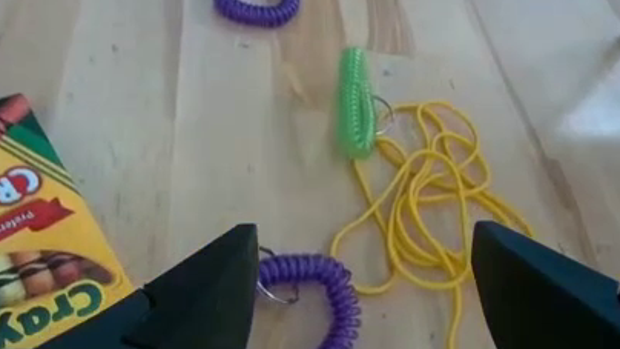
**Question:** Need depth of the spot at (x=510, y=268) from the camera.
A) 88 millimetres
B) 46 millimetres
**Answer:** A) 88 millimetres

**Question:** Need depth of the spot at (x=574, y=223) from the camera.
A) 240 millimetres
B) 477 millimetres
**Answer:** A) 240 millimetres

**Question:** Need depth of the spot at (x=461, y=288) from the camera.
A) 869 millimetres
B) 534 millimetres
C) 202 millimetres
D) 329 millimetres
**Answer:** C) 202 millimetres

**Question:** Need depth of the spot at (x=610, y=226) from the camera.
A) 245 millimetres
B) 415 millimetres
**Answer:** A) 245 millimetres

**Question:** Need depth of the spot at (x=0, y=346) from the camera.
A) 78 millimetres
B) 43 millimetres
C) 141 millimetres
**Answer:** C) 141 millimetres

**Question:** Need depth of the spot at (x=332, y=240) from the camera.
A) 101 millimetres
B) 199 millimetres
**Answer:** B) 199 millimetres

